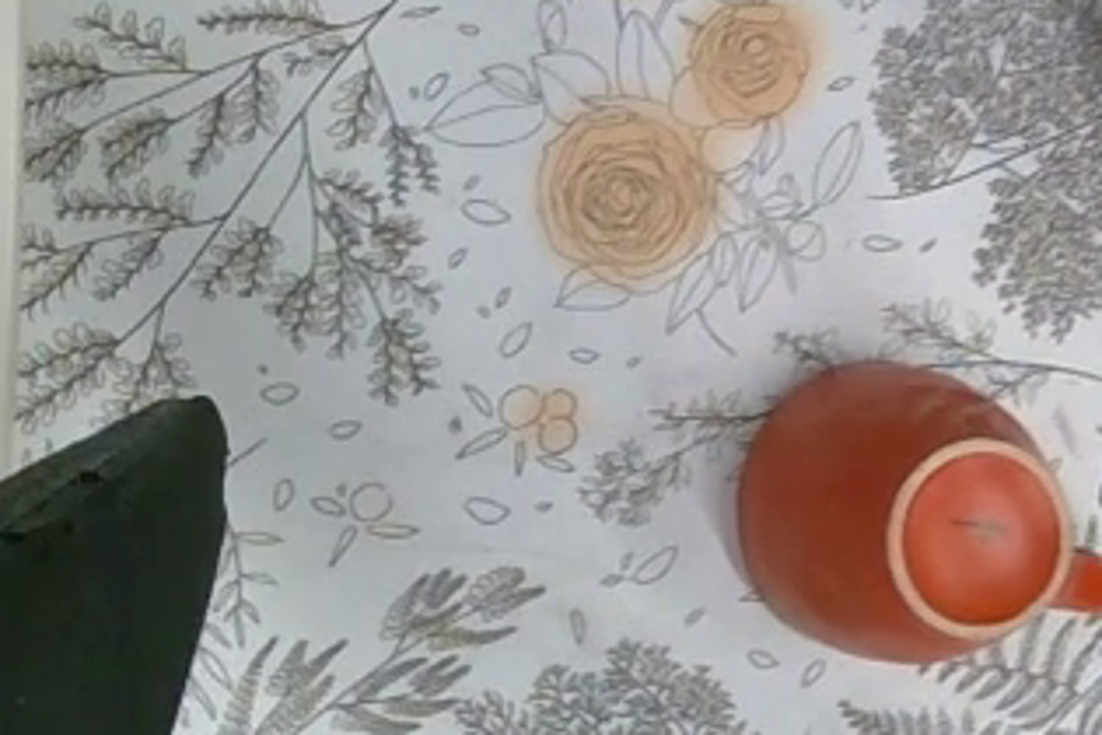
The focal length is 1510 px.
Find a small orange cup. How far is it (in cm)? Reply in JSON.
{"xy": [914, 509], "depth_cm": 28.2}
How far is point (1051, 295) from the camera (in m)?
0.35
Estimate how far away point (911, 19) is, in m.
0.35
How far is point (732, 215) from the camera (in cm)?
33.4
